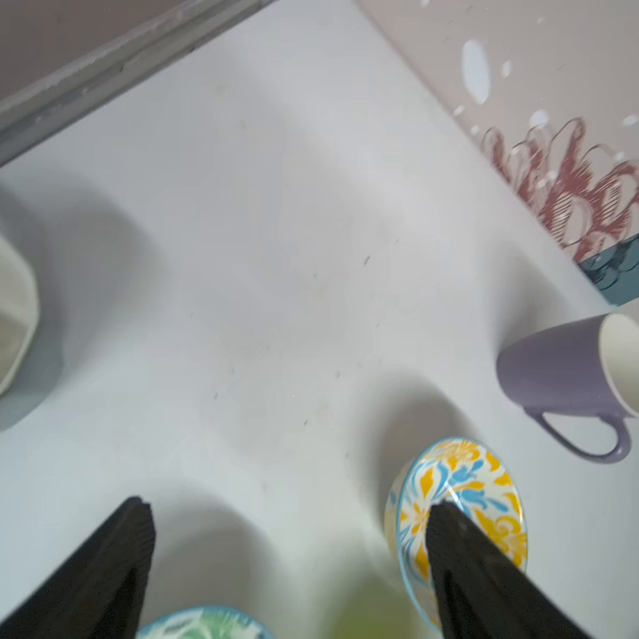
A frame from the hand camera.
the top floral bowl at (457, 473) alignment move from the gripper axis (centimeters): right by 13.6 / down by 15.8
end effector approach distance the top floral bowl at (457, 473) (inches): 5.8
